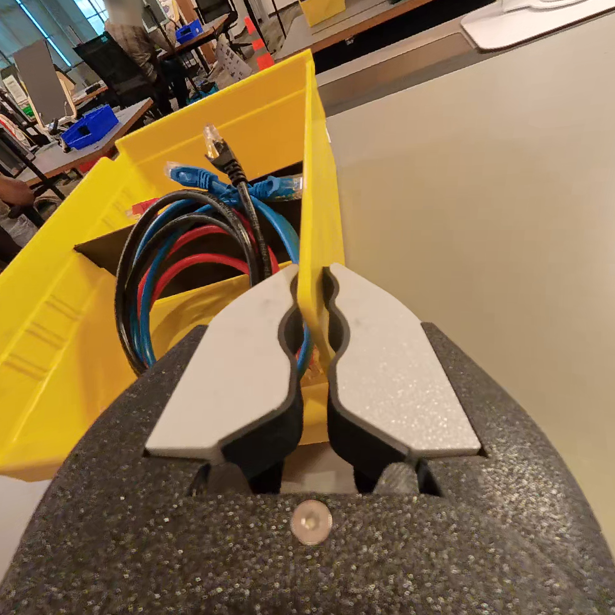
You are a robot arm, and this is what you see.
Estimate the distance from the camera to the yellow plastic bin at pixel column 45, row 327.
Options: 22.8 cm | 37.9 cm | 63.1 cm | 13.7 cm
22.8 cm
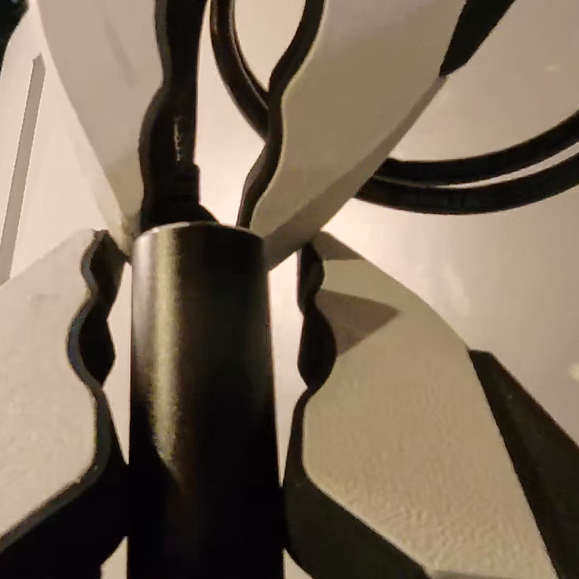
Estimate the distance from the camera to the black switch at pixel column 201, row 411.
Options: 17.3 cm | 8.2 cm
8.2 cm
